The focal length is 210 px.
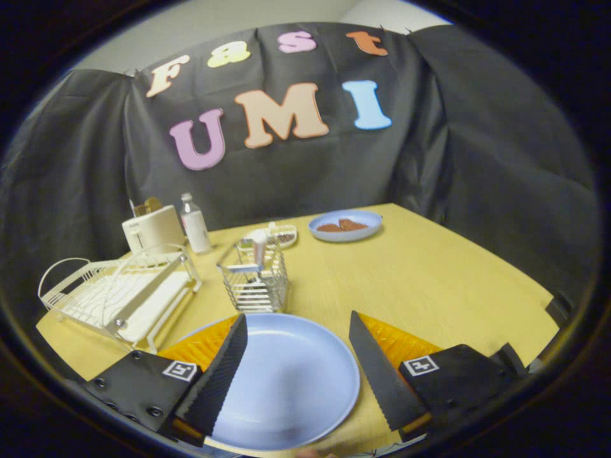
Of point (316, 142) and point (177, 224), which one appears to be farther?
point (316, 142)

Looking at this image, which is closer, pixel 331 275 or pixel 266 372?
pixel 266 372

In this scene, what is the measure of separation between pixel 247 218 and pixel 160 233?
47.6cm

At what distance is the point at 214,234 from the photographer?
0.720m

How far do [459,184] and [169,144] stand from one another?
1410 millimetres

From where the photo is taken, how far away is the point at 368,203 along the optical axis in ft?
2.840

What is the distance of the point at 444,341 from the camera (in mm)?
172

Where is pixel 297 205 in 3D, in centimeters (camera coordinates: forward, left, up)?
(92.7, 3.5, 11.9)

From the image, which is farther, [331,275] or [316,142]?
[316,142]

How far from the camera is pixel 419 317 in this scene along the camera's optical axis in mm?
228

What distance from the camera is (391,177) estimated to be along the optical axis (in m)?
0.820

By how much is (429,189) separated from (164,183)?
1.280 metres

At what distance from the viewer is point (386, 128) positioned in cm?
76.9

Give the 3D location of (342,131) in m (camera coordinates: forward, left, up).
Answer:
(0.800, -0.162, 0.485)

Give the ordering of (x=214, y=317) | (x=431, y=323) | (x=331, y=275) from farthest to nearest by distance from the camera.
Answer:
(x=331, y=275)
(x=214, y=317)
(x=431, y=323)

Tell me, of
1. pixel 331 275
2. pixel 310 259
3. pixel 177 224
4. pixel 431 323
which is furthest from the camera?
pixel 177 224

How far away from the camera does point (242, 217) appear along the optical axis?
95.3 centimetres

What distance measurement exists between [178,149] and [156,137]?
0.189 metres

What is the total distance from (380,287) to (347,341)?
132 mm

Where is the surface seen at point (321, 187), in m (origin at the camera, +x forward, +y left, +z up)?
(0.890, -0.068, 0.205)

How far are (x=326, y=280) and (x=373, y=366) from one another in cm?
27.9

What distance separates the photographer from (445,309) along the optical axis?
0.225 meters

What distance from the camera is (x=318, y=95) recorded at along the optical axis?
2.441ft
